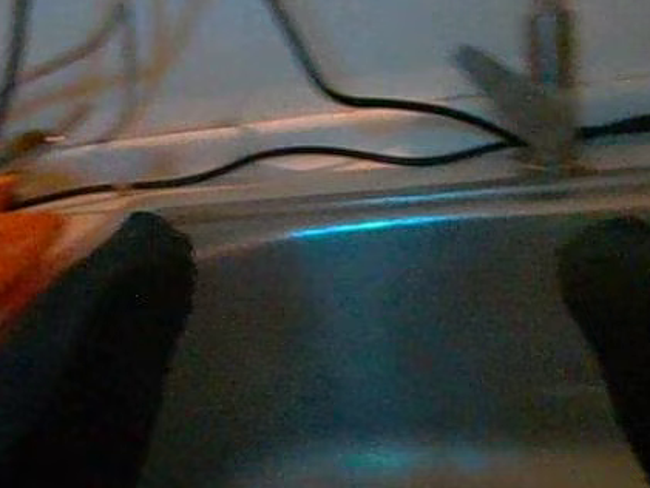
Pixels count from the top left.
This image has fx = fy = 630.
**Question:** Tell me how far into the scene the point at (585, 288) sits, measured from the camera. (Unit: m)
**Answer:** 0.091 m.

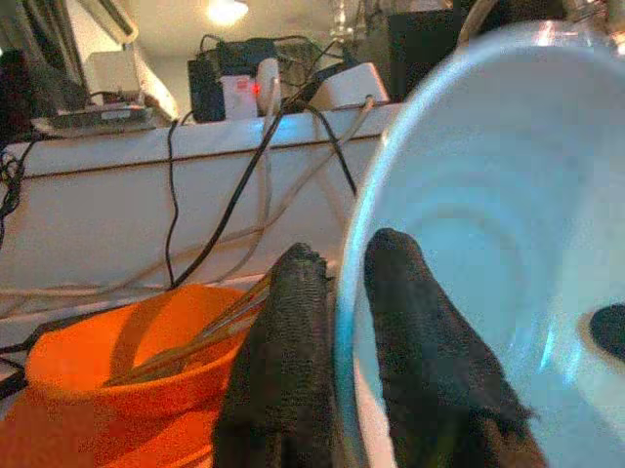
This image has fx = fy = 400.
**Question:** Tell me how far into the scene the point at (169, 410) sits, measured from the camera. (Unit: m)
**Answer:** 0.301 m.

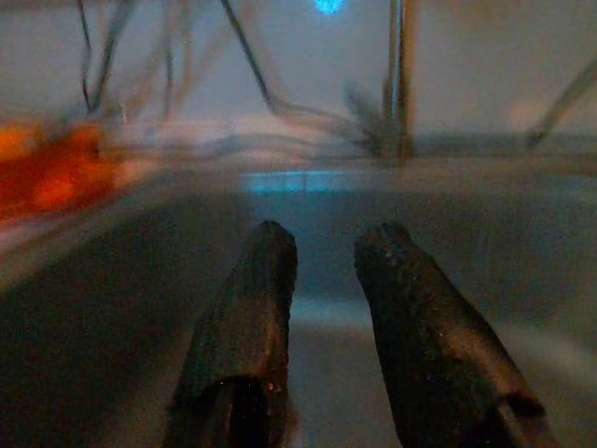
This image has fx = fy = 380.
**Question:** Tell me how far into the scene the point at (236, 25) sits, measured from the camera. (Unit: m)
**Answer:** 0.424 m.

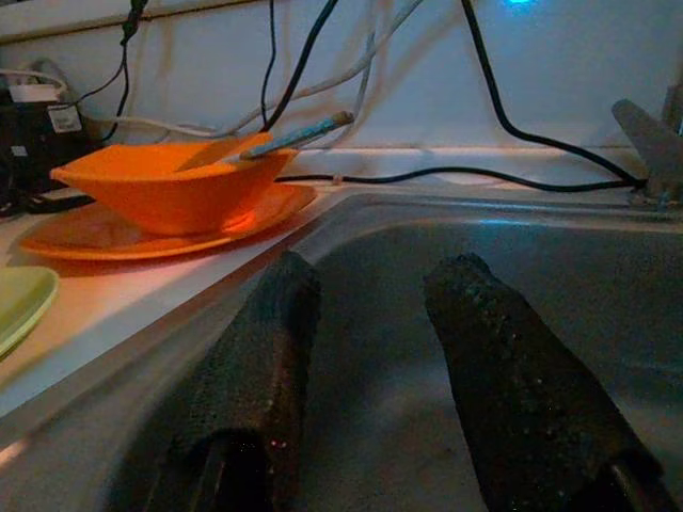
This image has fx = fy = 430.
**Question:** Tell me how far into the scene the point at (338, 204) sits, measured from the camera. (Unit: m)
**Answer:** 0.396 m.

